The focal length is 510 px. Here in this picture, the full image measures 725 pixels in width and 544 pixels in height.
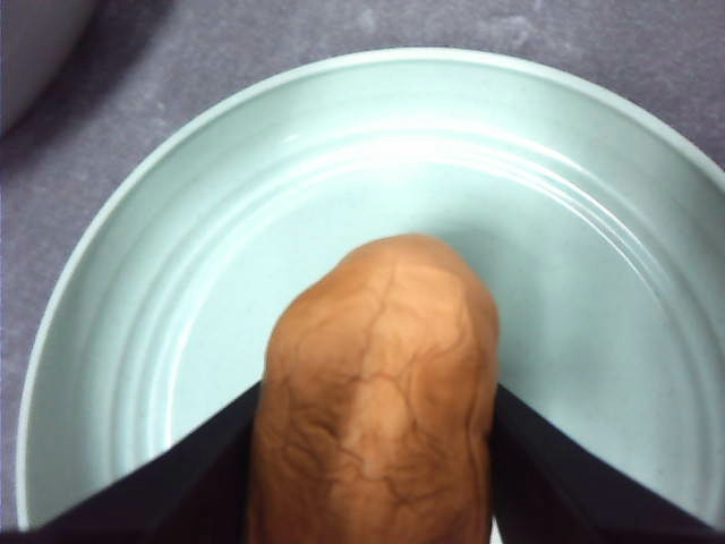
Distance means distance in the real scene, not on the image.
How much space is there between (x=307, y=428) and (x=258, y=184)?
0.308 feet

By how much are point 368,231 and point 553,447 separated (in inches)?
3.29

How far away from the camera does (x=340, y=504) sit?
0.076 meters

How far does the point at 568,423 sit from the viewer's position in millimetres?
137

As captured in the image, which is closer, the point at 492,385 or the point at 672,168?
the point at 492,385

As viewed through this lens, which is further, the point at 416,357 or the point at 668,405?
the point at 668,405

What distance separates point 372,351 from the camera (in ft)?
0.269

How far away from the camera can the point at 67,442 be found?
5.69 inches

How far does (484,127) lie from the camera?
14.4 cm

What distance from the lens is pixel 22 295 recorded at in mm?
179

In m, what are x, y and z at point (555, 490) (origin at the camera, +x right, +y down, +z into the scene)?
(0.028, 0.033, 0.078)

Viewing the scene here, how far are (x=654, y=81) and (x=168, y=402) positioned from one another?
0.568 feet

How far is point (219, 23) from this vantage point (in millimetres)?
182

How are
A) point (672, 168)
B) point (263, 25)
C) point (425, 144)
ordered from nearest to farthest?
1. point (672, 168)
2. point (425, 144)
3. point (263, 25)

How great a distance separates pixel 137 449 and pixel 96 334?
3.6 cm

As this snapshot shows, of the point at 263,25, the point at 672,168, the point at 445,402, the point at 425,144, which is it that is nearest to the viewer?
the point at 445,402

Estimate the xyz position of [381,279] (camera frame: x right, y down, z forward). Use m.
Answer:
(0.002, 0.002, 0.089)

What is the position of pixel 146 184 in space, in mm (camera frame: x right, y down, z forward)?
(-64, -24, 146)

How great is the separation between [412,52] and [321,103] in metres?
0.029

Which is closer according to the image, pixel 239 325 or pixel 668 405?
pixel 668 405

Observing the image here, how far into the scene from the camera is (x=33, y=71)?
0.528 feet

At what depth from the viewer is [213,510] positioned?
84 mm

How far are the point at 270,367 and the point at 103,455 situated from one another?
93 mm
